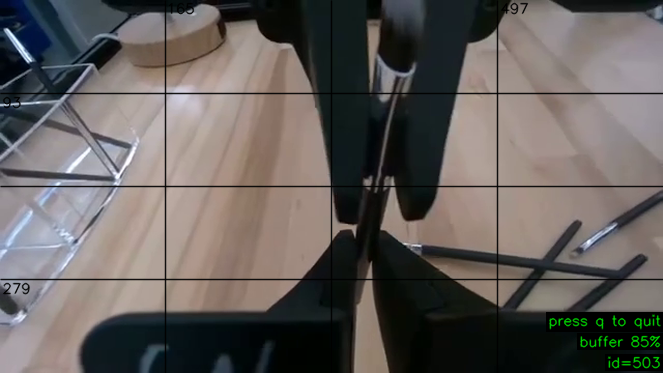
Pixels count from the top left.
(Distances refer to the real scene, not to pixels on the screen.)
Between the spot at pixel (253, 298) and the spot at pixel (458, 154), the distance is 19.0 cm.
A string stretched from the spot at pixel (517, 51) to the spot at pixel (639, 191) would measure 22.2 cm.
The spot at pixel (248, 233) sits 23.5 cm from the camera.
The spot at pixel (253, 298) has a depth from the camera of 20.1 cm.
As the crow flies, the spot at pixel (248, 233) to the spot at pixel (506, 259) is 16.7 cm.
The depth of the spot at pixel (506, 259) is 20.0 cm.
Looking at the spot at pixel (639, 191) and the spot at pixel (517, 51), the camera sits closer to the spot at pixel (639, 191).
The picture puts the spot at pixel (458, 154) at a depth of 27.2 cm.
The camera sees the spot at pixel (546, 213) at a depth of 22.5 cm.
